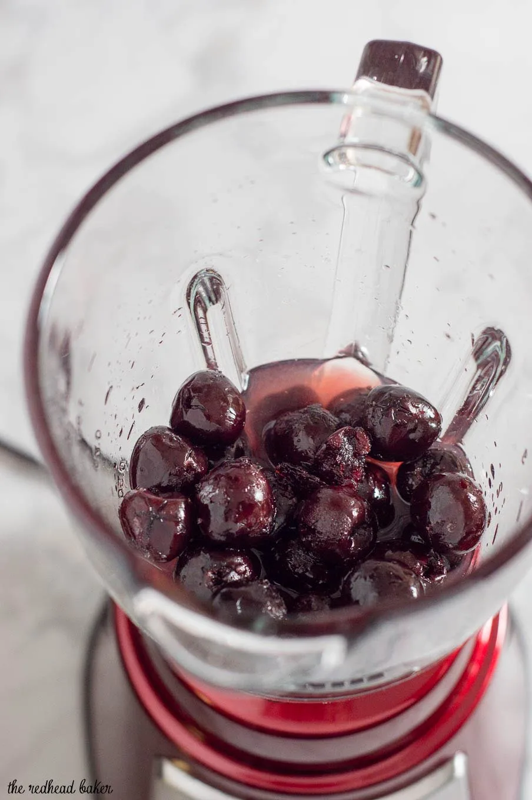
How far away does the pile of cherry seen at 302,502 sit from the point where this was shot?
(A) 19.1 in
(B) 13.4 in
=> B
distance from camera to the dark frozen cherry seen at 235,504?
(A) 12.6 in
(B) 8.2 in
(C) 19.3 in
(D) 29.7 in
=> A
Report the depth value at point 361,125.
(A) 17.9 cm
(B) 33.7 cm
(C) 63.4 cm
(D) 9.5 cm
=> B
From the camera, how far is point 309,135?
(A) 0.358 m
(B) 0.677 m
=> A
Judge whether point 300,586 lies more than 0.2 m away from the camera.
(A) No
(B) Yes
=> B
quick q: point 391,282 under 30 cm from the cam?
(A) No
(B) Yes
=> A
